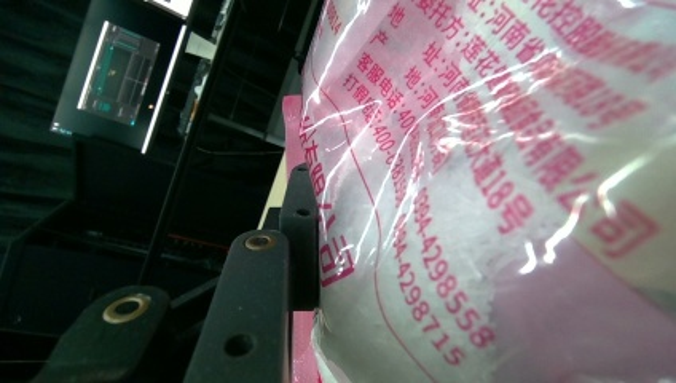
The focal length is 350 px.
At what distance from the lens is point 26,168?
1742mm

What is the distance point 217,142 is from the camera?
5.188 ft

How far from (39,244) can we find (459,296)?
5.851 feet

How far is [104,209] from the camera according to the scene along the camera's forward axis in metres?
1.669

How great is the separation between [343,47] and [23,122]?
226.2 centimetres

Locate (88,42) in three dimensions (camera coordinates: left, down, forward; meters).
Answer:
(1.037, -0.621, 1.426)

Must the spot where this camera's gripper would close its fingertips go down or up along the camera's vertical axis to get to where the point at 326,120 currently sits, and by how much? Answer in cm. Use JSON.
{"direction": "up", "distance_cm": 2.5}

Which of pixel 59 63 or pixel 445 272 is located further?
pixel 59 63

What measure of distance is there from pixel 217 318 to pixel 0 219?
94.06 inches

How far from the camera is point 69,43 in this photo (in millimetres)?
1709

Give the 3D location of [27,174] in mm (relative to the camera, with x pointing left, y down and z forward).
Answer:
(1580, -87, 1749)

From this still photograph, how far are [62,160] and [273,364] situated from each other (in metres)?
2.246

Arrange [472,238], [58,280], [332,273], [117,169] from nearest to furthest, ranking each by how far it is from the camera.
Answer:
[472,238] < [332,273] < [58,280] < [117,169]

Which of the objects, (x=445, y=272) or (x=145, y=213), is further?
(x=145, y=213)

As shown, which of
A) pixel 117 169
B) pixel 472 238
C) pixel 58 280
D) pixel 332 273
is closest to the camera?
pixel 472 238

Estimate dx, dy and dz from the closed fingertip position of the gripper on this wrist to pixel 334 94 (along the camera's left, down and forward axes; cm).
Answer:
(1.1, -3.4, 0.2)

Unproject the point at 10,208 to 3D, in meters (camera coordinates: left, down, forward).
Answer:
(1.666, 0.083, 1.748)

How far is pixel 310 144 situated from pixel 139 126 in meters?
1.689

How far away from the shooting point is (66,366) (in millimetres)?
48

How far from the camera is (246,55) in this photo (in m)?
1.603

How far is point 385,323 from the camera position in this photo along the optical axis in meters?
0.071

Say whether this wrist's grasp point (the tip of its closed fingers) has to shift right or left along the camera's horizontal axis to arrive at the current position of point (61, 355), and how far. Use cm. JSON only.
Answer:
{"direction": "left", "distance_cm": 5.0}

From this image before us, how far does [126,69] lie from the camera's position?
4.836ft

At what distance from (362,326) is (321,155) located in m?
0.053

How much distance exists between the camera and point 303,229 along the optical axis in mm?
88

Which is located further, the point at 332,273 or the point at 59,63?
the point at 59,63

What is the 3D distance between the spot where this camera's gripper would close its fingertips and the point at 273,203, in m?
0.424
